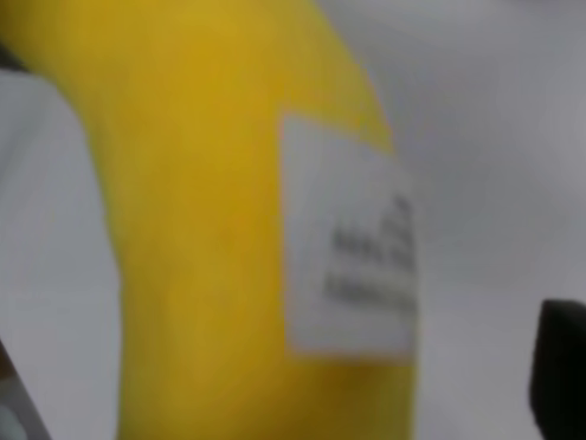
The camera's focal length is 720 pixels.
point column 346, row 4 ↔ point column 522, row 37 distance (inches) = 3.6
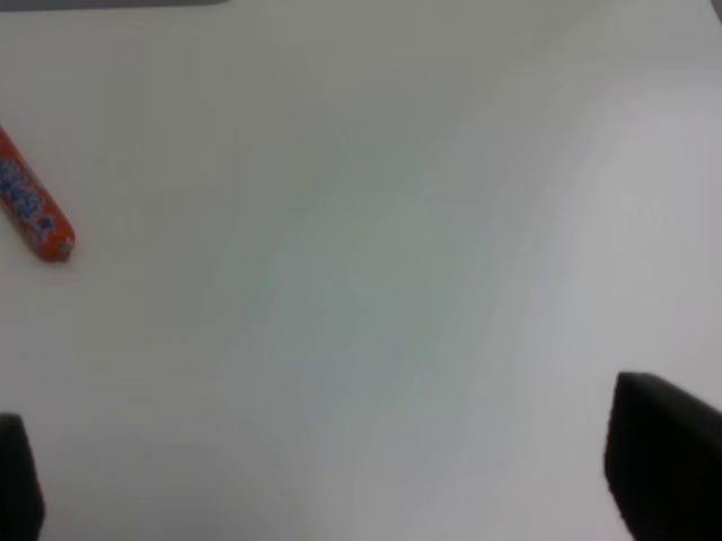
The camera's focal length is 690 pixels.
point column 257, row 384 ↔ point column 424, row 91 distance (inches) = 11.1
